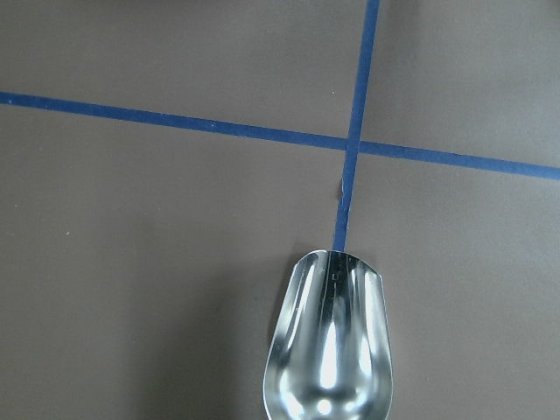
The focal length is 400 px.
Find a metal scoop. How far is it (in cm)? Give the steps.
Position in the image: (329, 367)
Opposite edges: (274, 335), (388, 335)
Size in pixels = 388 - 274 = 114 px
Physical size ≈ 9.0 cm
Distance from the camera = focal length · physical size / size in pixels = 400 · 9.0 / 114 = 31.6 cm
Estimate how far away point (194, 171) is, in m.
0.336
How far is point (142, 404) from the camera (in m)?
0.335
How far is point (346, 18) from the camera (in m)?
0.337
